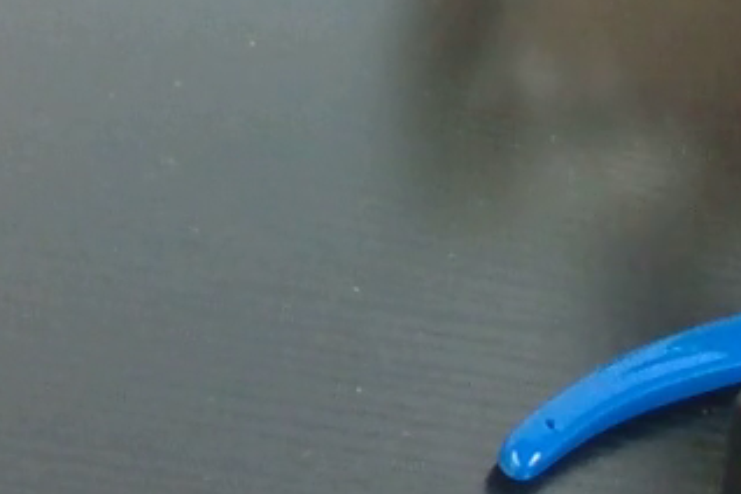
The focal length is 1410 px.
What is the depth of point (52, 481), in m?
0.247
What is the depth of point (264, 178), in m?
0.319
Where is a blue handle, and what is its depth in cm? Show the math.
Location: (737, 350)
Opposite edges: (634, 350), (659, 406)
Span in the image = √((659 − 634)² + (406 − 350)²) = 61 px
Actual span ≈ 1.2 cm
Distance from the camera = focal length × actual span / span in the image = 1410 × 1.2 / 61 = 27.7 cm
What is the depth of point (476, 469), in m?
0.267
